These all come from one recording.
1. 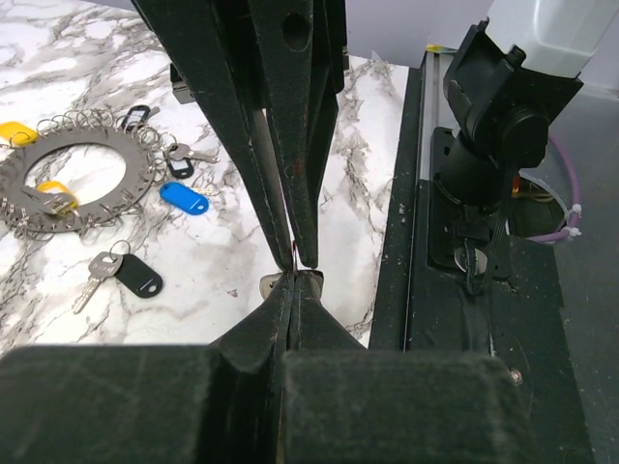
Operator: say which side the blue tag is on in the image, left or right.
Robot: left
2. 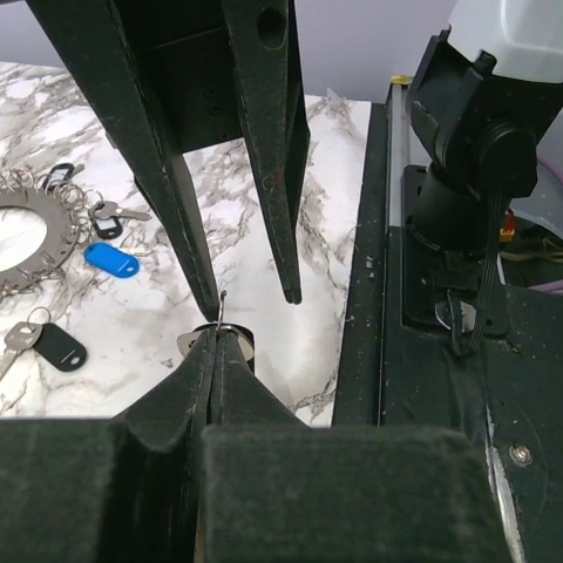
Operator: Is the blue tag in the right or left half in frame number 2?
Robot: left
